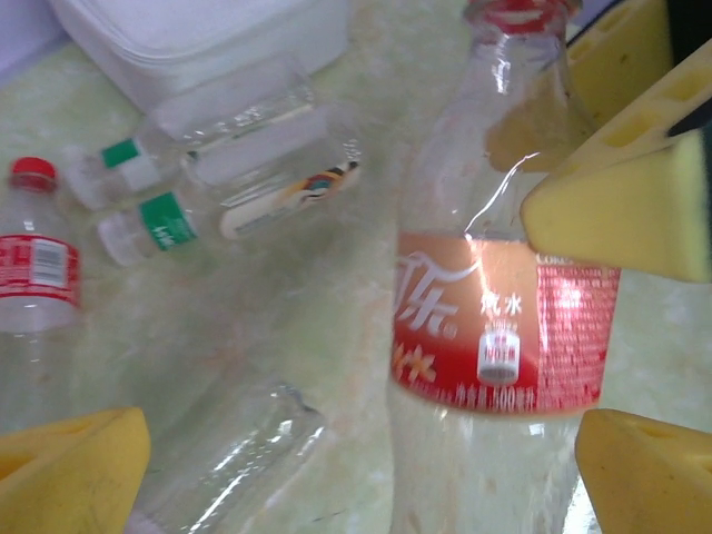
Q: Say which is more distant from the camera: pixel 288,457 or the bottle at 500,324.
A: Pixel 288,457.
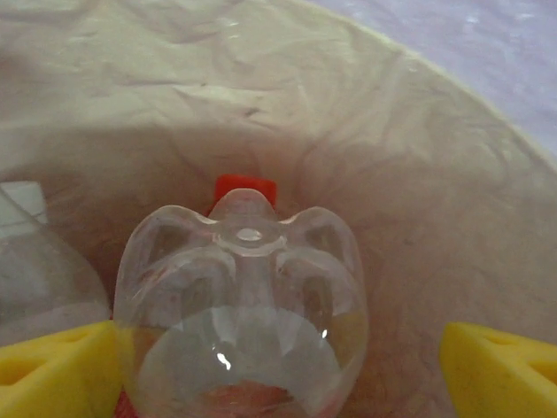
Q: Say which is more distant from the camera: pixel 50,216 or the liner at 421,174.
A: Pixel 50,216.
